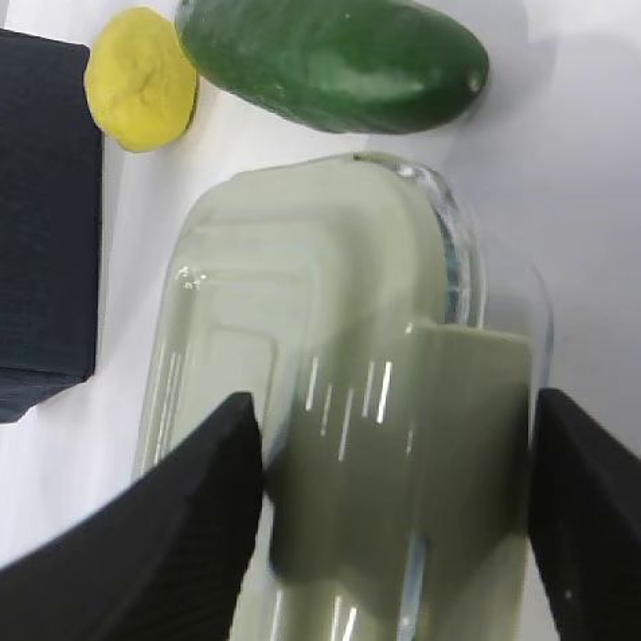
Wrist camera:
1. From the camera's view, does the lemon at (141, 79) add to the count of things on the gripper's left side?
yes
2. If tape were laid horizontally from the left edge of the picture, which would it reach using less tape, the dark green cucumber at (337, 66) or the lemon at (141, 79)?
the lemon
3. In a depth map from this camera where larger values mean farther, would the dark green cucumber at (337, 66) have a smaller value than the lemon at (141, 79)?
yes
